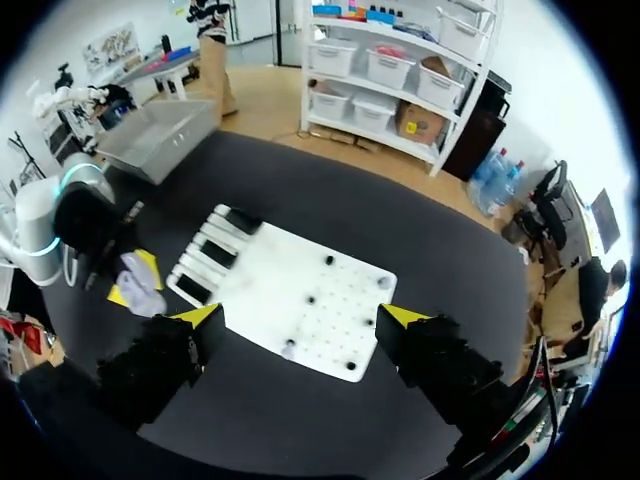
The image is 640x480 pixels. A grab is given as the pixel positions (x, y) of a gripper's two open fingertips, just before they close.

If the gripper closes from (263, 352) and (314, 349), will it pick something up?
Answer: Yes

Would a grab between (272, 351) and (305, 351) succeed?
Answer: Yes

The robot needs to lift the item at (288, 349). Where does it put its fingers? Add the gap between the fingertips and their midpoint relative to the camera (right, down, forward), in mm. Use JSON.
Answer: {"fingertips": [[273, 351], [303, 351]], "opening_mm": 35, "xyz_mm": [-23, 141, 223]}

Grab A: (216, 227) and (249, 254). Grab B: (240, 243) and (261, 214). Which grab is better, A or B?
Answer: B

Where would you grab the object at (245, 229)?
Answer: [[236, 238], [255, 213]]

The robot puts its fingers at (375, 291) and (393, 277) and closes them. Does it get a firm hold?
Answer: Yes

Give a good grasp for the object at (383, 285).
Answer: [[379, 293], [390, 275]]

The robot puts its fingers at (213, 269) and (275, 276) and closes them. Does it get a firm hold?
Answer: No

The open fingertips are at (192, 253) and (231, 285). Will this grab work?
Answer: No

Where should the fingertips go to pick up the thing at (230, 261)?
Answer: [[214, 271], [226, 243]]

